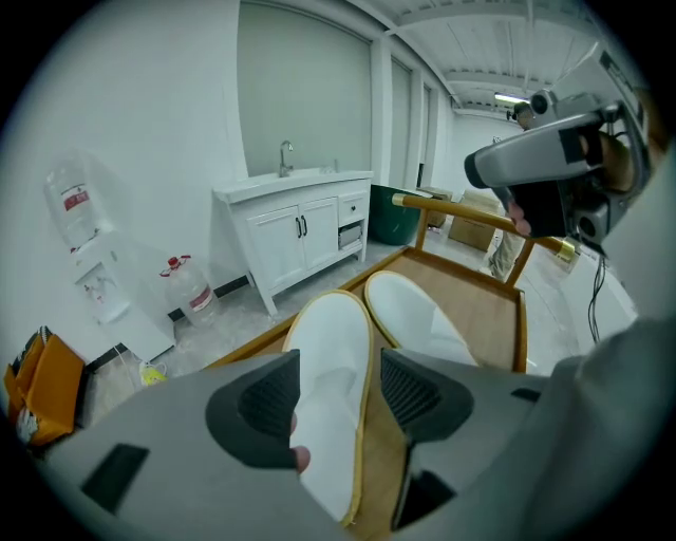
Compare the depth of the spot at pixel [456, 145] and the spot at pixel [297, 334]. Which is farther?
spot at pixel [456, 145]
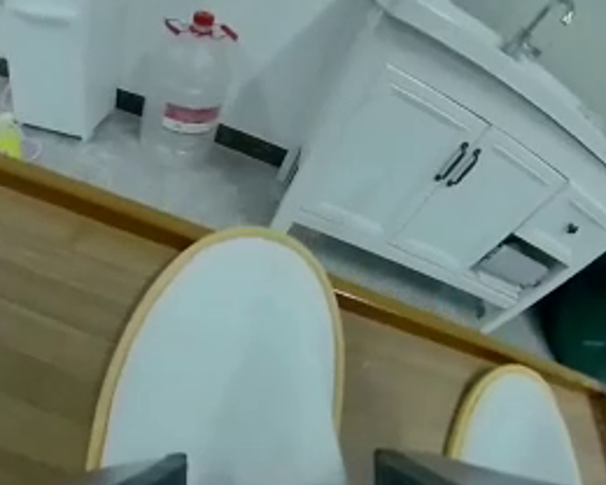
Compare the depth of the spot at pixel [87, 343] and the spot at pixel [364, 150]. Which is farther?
spot at pixel [364, 150]
